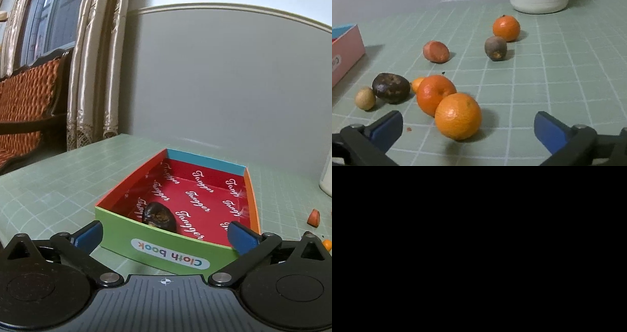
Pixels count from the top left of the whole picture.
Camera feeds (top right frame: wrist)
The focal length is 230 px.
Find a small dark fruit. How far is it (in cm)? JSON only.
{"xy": [495, 48], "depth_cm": 28.9}
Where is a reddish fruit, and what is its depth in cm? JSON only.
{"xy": [436, 52], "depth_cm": 31.2}
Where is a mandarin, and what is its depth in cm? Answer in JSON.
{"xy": [505, 27], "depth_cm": 33.1}
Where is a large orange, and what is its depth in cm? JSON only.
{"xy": [459, 117], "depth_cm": 17.4}
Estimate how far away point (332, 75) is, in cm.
29.9
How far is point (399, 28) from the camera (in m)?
0.494
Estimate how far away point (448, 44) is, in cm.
37.3
